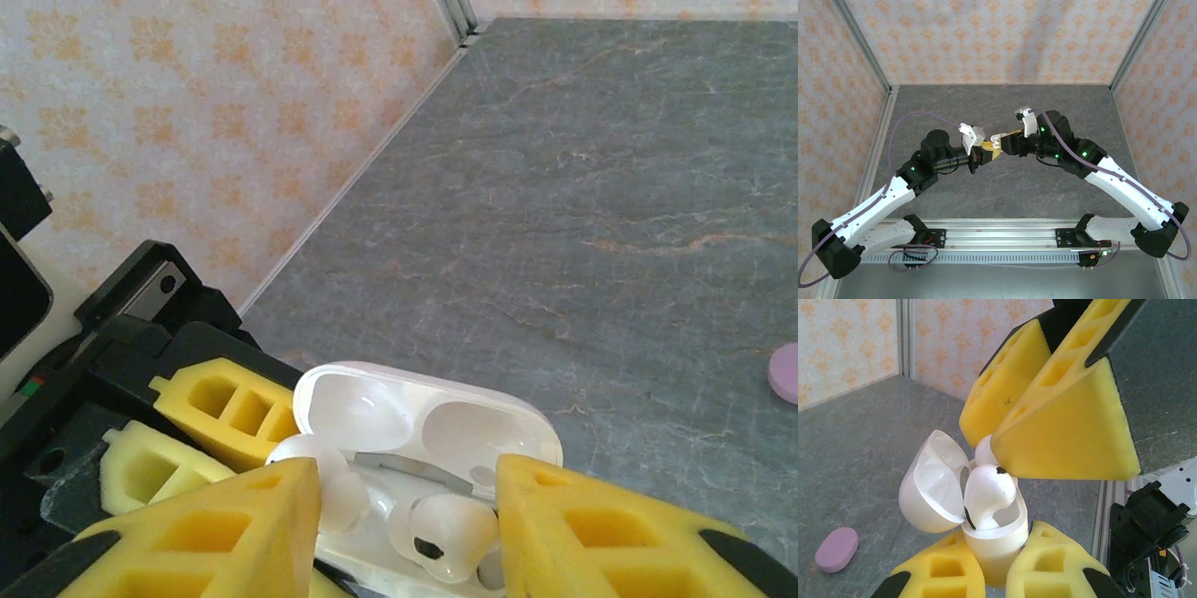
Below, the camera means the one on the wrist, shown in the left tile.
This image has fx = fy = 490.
As the crow flies, point x=329, y=373 to the open white case at x=424, y=417 is 0.9 in.
The camera depth at the open white case at x=424, y=417 is 4.1 in.
Judging by eye, point x=391, y=183 is 26.6 in from the camera.
Point x=329, y=373 sits 4.3 in from the camera.
In this image, the depth of point x=475, y=141 is roughly 24.9 in.
